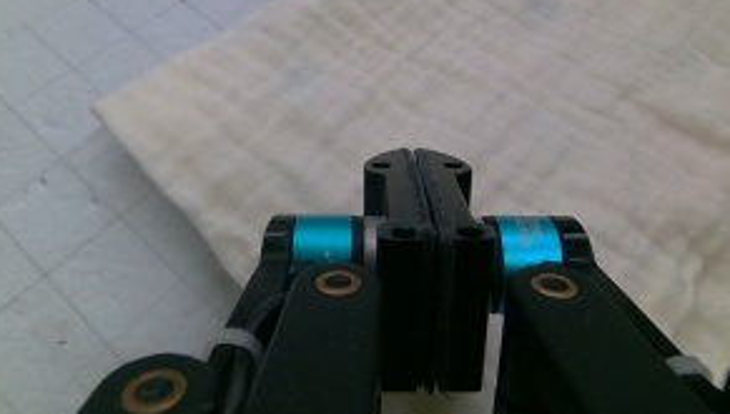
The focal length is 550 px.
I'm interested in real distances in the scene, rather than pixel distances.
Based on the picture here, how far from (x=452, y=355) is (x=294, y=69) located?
102 millimetres

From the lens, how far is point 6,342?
11.4 cm

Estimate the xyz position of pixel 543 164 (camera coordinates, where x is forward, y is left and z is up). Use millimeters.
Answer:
(147, -48, 12)

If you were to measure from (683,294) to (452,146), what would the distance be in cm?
6.6

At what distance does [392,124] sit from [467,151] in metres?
0.022

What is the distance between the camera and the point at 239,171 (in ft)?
0.453

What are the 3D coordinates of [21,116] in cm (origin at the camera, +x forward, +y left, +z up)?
(14.1, 9.1, 2.4)

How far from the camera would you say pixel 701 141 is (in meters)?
0.155

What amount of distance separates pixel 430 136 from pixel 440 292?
0.074 metres

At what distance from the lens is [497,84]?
159 millimetres

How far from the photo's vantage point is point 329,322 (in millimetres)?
64

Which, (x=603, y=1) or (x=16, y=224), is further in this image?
(x=603, y=1)

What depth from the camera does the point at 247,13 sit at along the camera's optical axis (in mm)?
165

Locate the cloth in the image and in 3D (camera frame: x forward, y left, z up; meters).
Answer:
(583, 33), at (0.172, -0.070, 0.056)

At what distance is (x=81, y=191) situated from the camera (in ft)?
0.433

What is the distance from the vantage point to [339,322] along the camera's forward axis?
6.4cm

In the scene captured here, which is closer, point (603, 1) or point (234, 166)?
point (234, 166)

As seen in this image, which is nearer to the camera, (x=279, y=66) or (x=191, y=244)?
(x=191, y=244)
